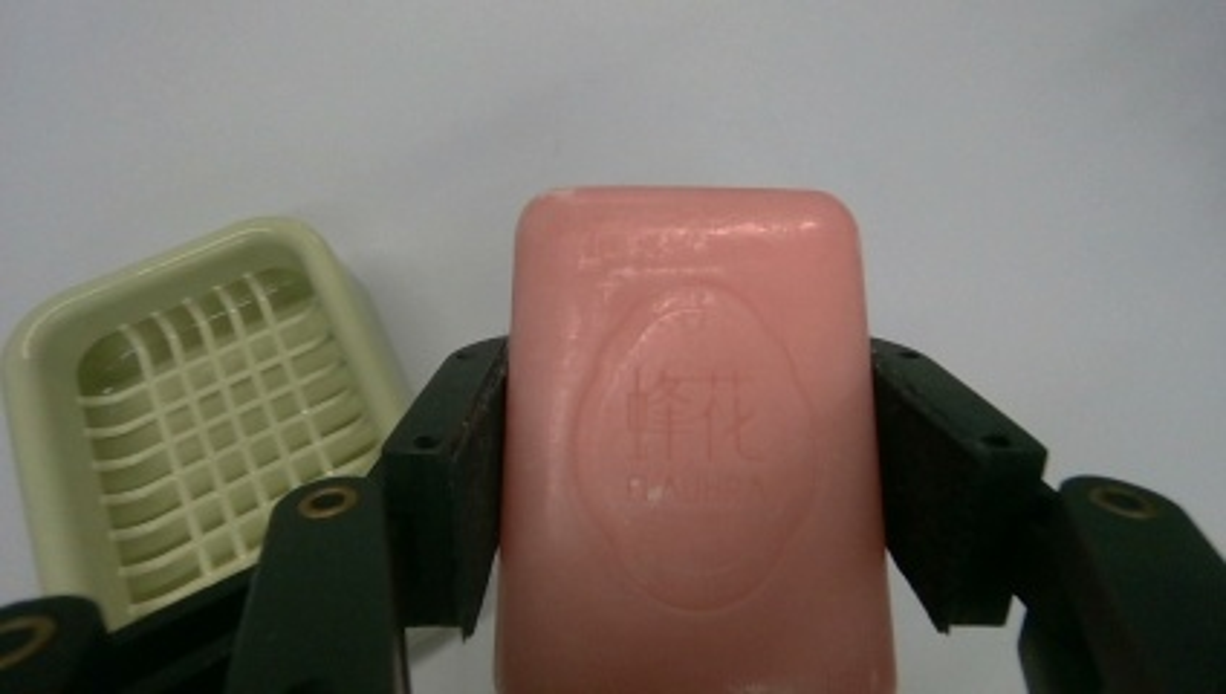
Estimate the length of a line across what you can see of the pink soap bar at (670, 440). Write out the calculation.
Actual size ≈ 4.8 cm
Endpoints: (507, 440), (874, 440)
Apparent size = 874 − 507 = 367 px
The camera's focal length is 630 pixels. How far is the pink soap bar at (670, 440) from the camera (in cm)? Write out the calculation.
Depth = focal length × actual size ÷ apparent size = 630 × 4.8 ÷ 367 = 8.2 cm
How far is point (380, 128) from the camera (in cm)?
23.0
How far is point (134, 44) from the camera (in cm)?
24.0
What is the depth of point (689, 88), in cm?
24.3
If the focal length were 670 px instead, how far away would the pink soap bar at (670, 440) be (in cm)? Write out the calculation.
Depth = focal length × actual size ÷ apparent size = 670 × 4.8 ÷ 367 = 8.8 cm
